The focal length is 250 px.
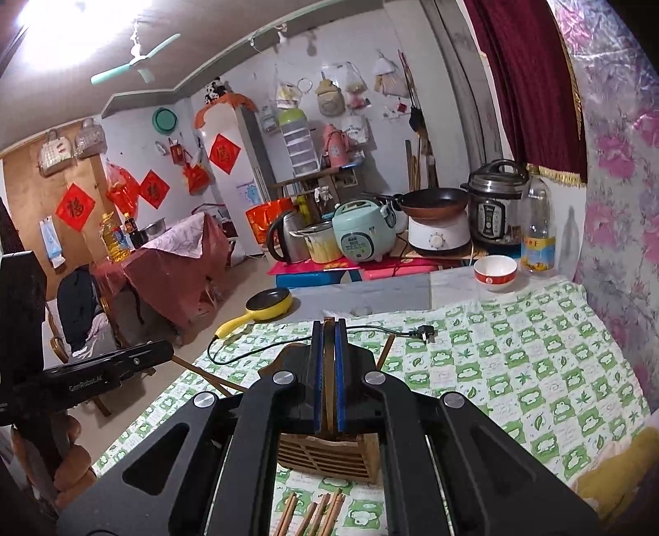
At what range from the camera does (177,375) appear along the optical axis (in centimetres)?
128.0

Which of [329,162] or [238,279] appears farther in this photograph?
[238,279]

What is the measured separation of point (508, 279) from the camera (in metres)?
0.496

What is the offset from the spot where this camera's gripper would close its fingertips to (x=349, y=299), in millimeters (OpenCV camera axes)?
(54, 68, 601)

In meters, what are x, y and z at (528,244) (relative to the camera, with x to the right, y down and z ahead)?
(0.507, -0.050, 0.502)

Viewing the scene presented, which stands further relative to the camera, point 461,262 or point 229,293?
point 229,293

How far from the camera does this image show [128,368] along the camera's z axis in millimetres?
119

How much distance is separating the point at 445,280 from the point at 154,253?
1.588m

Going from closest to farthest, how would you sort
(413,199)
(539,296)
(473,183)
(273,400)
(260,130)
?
(273,400), (539,296), (473,183), (413,199), (260,130)

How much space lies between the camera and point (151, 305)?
128.0 cm

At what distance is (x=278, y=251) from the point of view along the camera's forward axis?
1120 millimetres

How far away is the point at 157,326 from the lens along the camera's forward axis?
1.873 metres

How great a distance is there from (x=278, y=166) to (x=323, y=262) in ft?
6.091

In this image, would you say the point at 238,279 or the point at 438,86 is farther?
the point at 238,279

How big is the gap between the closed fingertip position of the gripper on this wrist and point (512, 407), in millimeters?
337

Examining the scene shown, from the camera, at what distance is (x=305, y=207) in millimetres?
2235

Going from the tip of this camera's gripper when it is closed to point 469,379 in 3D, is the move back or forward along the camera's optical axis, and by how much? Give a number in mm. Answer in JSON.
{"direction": "forward", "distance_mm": 206}

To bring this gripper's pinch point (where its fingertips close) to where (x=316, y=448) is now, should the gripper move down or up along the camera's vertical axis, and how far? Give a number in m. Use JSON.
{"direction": "down", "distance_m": 0.160}

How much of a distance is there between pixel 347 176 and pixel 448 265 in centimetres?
148.1

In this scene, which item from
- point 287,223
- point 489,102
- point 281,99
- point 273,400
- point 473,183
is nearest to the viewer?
point 273,400

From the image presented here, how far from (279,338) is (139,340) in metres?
1.973

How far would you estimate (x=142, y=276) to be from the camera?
1.226m

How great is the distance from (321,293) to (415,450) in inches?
30.48

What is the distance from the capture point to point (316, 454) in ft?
0.742

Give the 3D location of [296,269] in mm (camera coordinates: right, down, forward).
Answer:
(-141, 24, 1058)

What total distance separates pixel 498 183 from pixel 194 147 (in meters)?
3.089

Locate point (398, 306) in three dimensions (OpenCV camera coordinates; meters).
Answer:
(0.174, 0.109, 0.621)
